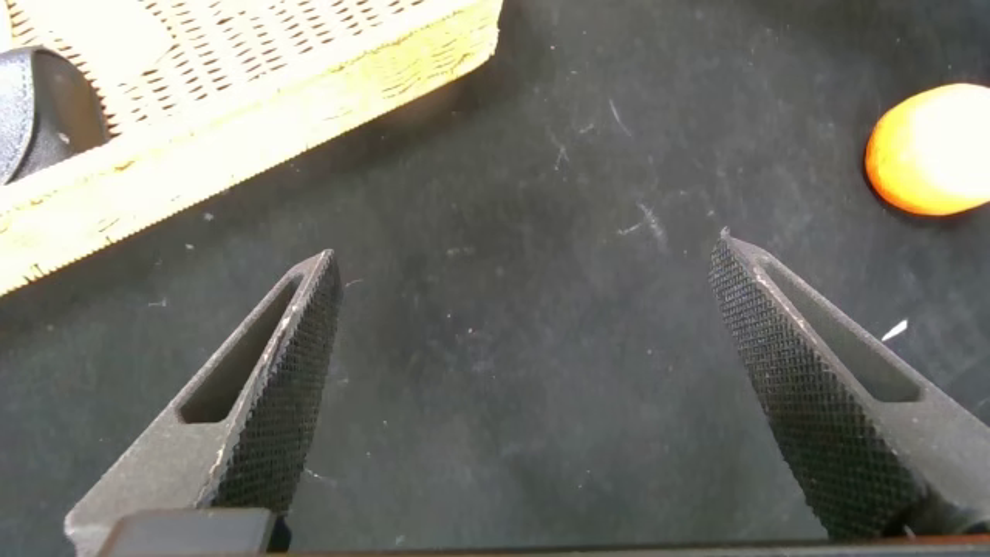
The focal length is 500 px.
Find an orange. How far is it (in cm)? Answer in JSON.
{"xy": [930, 140], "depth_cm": 28.1}
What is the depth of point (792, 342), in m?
0.091
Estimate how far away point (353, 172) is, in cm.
27.0
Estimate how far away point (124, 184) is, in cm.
20.9
